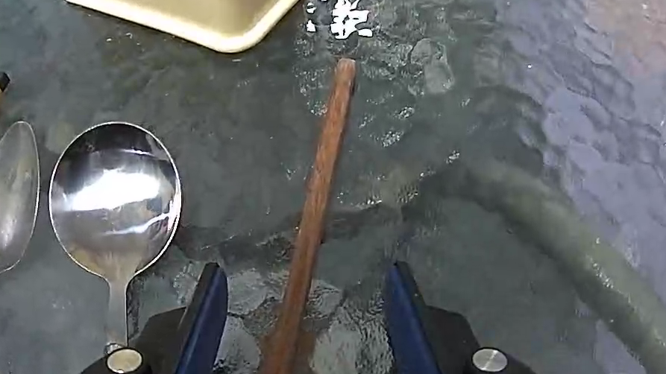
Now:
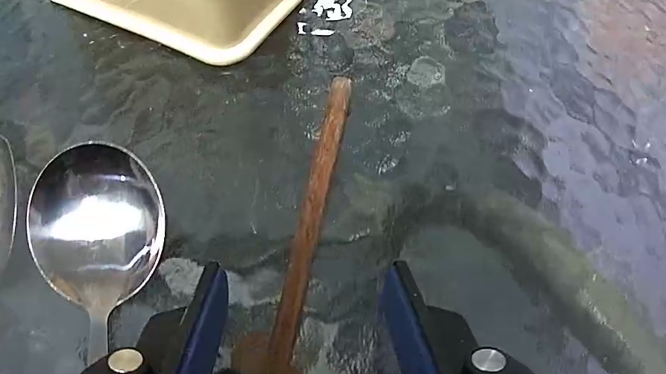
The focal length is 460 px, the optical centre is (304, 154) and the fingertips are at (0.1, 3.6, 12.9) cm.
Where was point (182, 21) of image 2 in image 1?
[193, 12]
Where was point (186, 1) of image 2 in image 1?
out of view
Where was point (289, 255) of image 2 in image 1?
[297, 232]
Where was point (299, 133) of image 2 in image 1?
[307, 111]
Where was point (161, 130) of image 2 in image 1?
[175, 114]
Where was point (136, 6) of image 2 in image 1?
[150, 1]
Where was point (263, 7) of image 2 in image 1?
out of view
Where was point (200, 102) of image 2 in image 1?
[213, 87]
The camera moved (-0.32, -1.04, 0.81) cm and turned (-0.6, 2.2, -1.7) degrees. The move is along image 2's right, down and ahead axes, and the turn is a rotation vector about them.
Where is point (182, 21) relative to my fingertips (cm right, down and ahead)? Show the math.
Same point in image 1: (193, 12)
Lens distortion: too large to triangulate
Depth by eye ≈ 17.3 cm
Right of the camera ≈ -4.8 cm
Down from the camera ≈ -5.3 cm
From the fingertips = (right, down, depth) − fingertips = (-4.8, -5.3, 17.3) − (0.1, 3.6, 12.9) = (-4.9, -8.9, 4.4) cm
If I closed now, would that point be between the fingertips? no
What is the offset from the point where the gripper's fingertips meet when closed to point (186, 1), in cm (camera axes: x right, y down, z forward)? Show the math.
Same point in image 1: out of view, so can't triangulate
Depth by eye ≈ 16.1 cm
Right of the camera ≈ -4.4 cm
Down from the camera ≈ -5.7 cm
From the fingertips = (right, down, depth) − fingertips = (-4.4, -5.7, 16.1) − (0.1, 3.6, 12.9) = (-4.5, -9.3, 3.2) cm
If I closed now, would that point be between the fingertips? no
